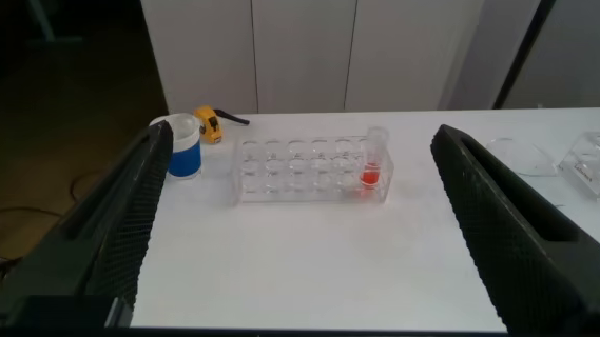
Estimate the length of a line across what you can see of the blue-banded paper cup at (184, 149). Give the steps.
Physical span ~ 10.9 cm
Opposite edges: (171, 115), (195, 176)
Span in the image = sqrt((195 - 171)**2 + (176 - 115)**2) = 66 px
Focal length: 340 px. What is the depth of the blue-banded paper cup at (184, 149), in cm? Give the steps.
Depth = focal length * physical span / span in the image = 340 * 10.9 / 66 = 56.2 cm
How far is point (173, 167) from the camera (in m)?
0.559
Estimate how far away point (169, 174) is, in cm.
58.7
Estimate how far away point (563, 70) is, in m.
1.572
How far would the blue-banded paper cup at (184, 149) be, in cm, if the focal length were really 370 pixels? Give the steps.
Depth = focal length * physical span / span in the image = 370 * 10.9 / 66 = 61.1 cm
